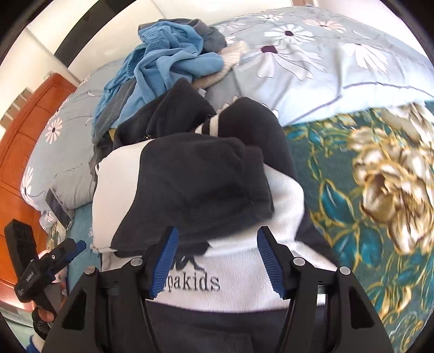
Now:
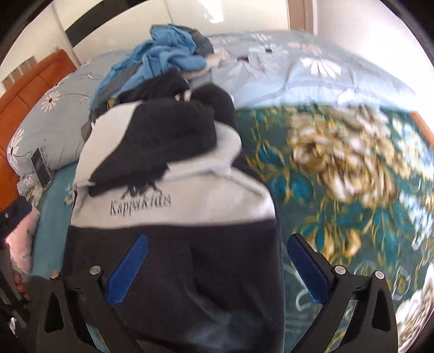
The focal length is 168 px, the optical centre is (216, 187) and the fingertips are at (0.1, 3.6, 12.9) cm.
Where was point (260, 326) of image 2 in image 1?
out of view
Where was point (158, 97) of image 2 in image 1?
[169, 131]
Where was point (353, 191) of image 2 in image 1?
[417, 237]
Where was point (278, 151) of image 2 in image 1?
[346, 196]
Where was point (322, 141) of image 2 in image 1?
[390, 170]
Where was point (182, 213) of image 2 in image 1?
[236, 299]
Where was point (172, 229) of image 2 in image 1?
[226, 316]
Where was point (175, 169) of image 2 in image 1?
[220, 246]
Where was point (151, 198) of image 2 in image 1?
[194, 278]
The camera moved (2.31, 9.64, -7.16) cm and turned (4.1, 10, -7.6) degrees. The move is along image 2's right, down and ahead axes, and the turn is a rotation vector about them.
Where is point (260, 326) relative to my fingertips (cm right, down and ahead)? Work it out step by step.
In image 1: out of view, so can't triangulate
Depth ~ 11.9 cm
Right of the camera ~ 4.4 cm
Down from the camera ~ 13.9 cm
Offset = (right, down, depth) - fingertips = (4.4, 13.9, 11.9) - (0.1, 3.6, 12.9) = (4.3, 10.3, -1.0) cm
Between the fingers? no
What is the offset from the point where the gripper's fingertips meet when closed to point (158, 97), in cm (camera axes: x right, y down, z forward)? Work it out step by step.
In image 1: (169, 131)
Lens distortion: too large to triangulate
Depth ~ 25.8 cm
Right of the camera ~ -10.6 cm
Down from the camera ~ -16.2 cm
Offset = (right, down, depth) - fingertips = (-10.6, -16.2, 25.8) - (0.1, 3.6, 12.9) = (-10.7, -19.8, 12.9) cm
Between the fingers? no
